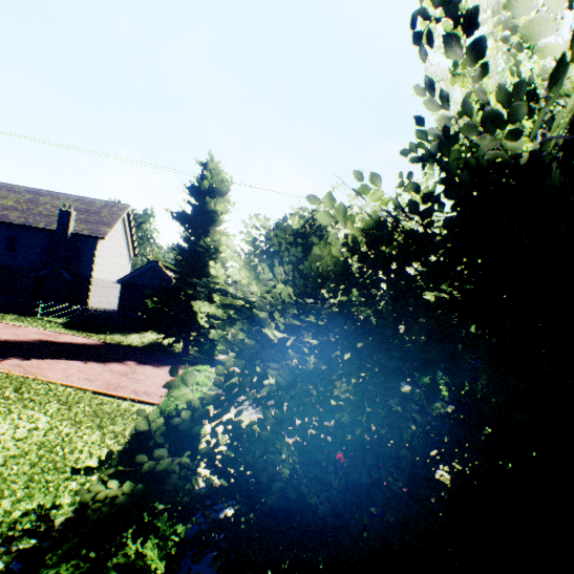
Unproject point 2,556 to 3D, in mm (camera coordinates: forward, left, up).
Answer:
(4583, 4143, -3935)

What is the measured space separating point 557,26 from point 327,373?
4.26 feet

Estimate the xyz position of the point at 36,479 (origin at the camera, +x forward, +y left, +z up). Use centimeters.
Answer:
(642, 504, -387)

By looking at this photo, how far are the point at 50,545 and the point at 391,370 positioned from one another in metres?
6.61

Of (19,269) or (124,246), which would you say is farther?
(124,246)

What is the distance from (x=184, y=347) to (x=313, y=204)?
2438 centimetres

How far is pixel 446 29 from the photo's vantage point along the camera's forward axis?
1.93m

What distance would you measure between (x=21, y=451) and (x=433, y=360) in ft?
31.2

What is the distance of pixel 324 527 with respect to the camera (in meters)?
1.63

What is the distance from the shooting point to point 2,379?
35.9ft

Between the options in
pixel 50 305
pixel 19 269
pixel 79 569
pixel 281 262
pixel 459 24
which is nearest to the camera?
pixel 459 24

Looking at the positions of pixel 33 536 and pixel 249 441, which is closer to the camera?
pixel 249 441

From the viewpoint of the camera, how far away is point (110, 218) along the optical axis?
102 ft

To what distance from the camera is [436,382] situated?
1310 mm

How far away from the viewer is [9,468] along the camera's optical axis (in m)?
6.62

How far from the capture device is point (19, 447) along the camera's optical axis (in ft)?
24.2

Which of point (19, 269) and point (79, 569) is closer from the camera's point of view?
point (79, 569)

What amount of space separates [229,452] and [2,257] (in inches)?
1345

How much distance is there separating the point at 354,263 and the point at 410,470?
28.0ft

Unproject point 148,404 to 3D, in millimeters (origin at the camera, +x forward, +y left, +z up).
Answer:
(12651, 5357, -4565)

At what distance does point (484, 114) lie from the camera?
146 cm

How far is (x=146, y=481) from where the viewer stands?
204 inches

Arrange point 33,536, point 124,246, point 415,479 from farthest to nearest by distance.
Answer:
point 124,246
point 33,536
point 415,479
